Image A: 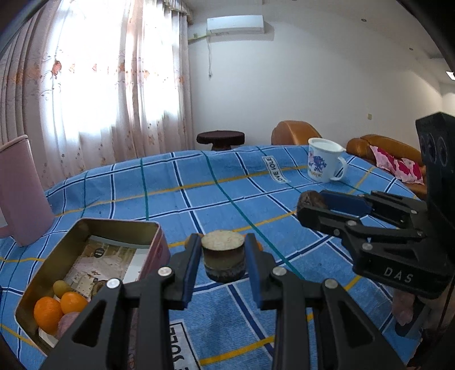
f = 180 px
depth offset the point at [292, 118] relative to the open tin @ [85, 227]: 78.0 inches.
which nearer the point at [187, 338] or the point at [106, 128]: The point at [187, 338].
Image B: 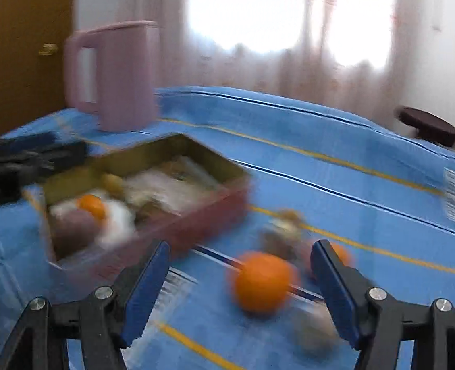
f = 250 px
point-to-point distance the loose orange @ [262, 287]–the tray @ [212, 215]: 3.3 inches.
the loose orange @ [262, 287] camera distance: 6.1 inches.
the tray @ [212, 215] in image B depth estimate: 8.6 inches.
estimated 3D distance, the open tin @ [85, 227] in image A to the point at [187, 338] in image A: 8.5 inches.
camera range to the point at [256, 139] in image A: 95.1 inches.
